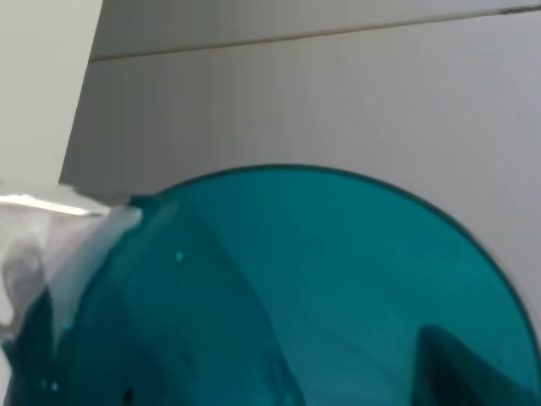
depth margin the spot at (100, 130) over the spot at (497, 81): 7 centimetres
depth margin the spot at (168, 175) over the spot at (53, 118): 14 centimetres
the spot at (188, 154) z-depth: 39 centimetres
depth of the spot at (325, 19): 37 centimetres
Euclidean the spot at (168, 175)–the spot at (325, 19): 16 centimetres
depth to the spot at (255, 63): 38 centimetres
